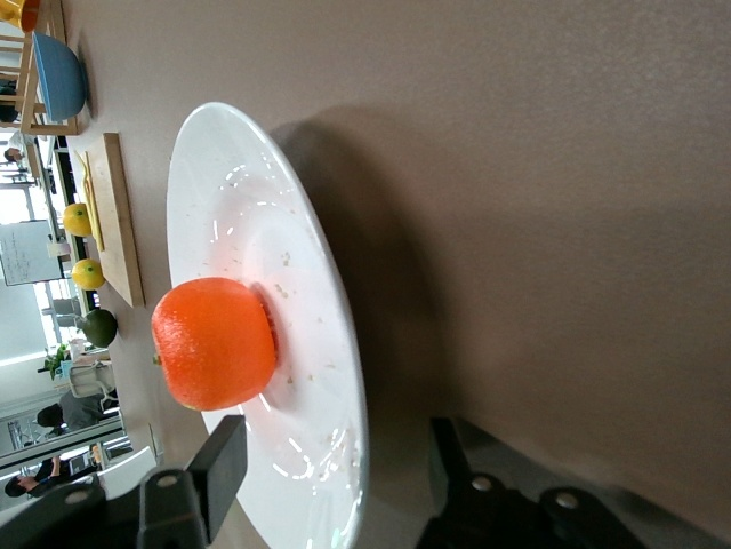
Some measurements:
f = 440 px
Input: Starting from the centre of the picture, which direction leads toward the orange near (211, 332), right or left?
Output: left
Input: Is the orange near (211, 332) closer to the image's left edge than to its right edge?
Output: yes
